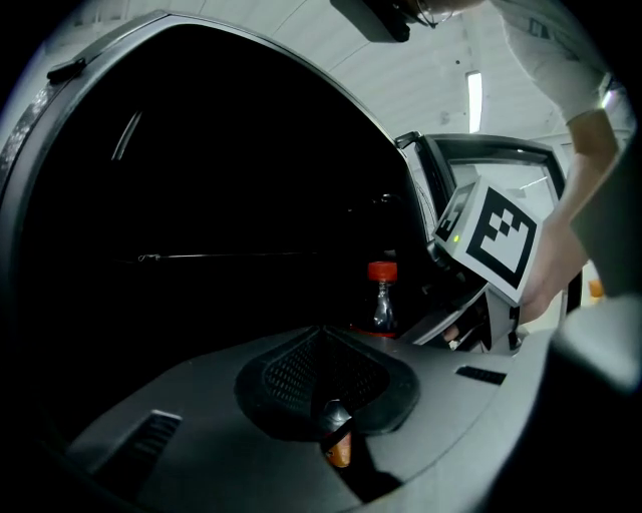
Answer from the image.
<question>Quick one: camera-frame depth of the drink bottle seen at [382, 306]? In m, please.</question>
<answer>0.129 metres.</answer>
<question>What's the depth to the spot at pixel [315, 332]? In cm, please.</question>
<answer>9.7 centimetres.</answer>
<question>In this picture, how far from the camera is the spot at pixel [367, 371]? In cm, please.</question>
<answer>6.2 centimetres.</answer>
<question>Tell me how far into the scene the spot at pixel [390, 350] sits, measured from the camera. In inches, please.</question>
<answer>2.5 inches.</answer>
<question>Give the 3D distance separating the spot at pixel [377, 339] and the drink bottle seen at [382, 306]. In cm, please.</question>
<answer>5.7 centimetres.</answer>
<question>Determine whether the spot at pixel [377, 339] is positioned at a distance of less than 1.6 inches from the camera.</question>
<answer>Nope.</answer>
